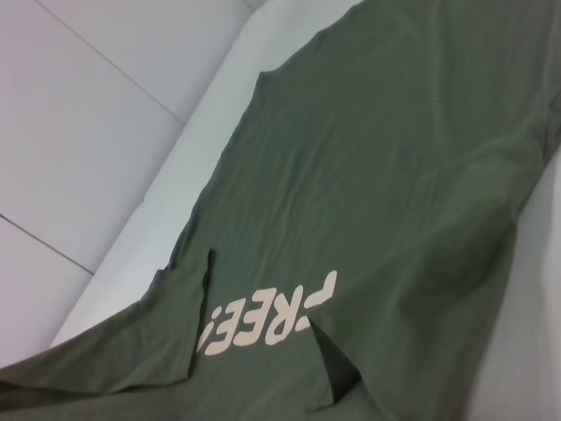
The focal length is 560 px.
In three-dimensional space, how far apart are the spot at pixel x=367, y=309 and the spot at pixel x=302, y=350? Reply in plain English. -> Looks like 62 mm.
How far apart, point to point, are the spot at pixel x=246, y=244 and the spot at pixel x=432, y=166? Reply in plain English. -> roughly 237 mm
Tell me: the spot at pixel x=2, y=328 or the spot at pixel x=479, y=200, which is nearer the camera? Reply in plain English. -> Going with the spot at pixel x=479, y=200.
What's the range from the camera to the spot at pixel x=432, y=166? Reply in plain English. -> Estimated at 401 mm.
